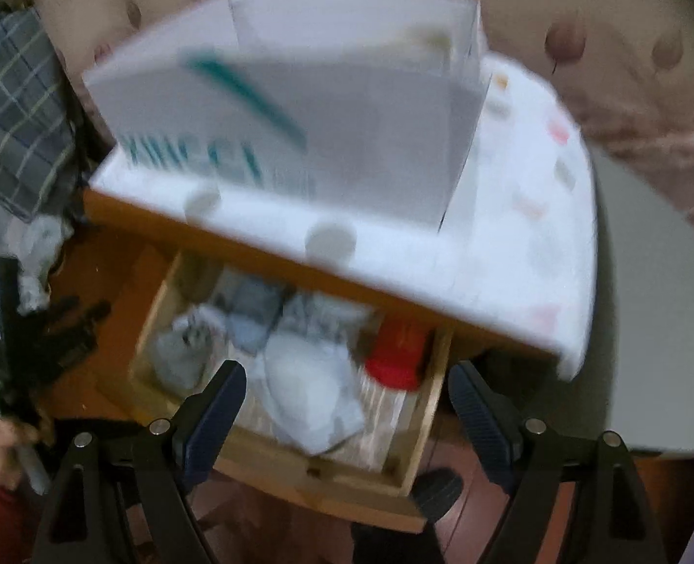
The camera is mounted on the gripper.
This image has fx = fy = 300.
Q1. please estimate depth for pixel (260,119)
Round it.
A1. 0.14 m.

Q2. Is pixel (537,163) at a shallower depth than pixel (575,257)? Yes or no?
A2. No.

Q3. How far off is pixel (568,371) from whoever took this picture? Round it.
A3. 0.17 m.

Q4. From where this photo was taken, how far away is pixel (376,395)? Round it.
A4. 0.36 m.

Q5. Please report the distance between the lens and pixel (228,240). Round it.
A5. 0.19 m.

